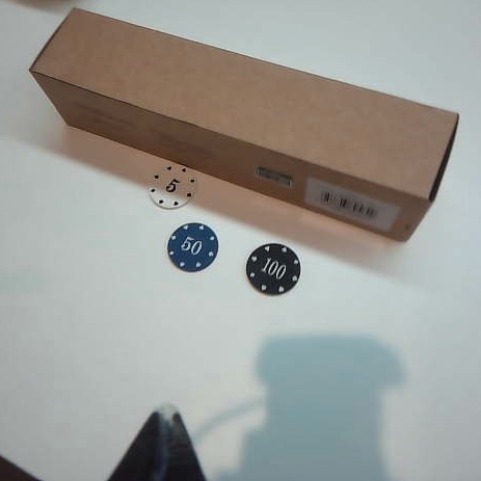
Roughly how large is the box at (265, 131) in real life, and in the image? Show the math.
Real span ≈ 28.8 cm
Edge pixels: (31, 67), (441, 180)
Span in the image = √((441 - 31)² + (180 - 67)²) = 425 px
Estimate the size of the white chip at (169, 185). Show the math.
Real span ≈ 3.6 cm
Edge pixels: (150, 182), (194, 190)
Span in the image = √((194 - 150)² + (190 - 182)²) = 45 px
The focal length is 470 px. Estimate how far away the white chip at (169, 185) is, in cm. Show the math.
Depth = focal length · real span / span in the image = 470 · 3.6 / 45 = 37.6 cm
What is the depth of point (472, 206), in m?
0.33
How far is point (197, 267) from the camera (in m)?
0.35
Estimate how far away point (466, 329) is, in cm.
30.7
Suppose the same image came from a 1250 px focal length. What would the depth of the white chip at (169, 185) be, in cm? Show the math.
Depth = focal length · real span / span in the image = 1250 · 3.6 / 45 = 100.0 cm
